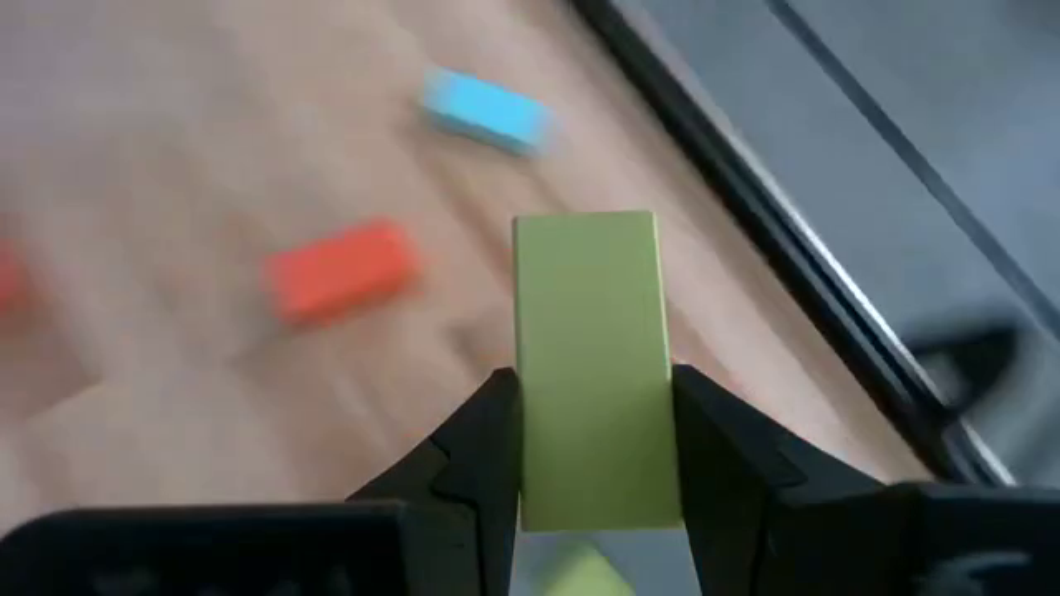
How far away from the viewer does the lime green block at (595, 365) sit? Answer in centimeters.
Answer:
~10.0 centimeters
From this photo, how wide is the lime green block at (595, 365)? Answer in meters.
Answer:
~0.028 meters
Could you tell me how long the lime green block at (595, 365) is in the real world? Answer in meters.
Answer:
~0.059 meters
